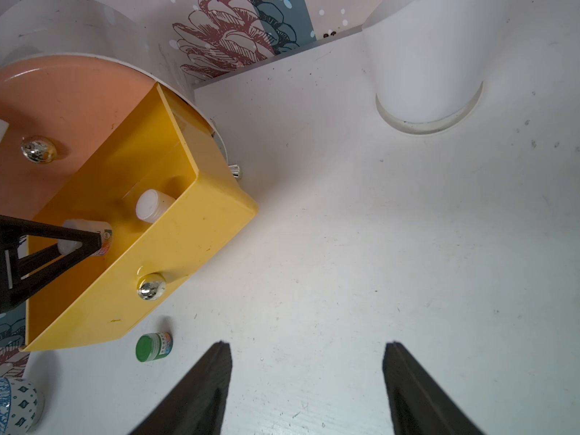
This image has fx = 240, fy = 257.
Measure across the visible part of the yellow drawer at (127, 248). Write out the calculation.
True size ≈ 16.0 cm
Edge pixels: (64, 185), (171, 292)
Size in pixels = √((171 − 64)² + (292 − 185)²) = 151 px
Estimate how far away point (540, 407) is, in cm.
20.0
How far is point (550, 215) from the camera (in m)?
0.231
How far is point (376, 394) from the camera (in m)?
0.247
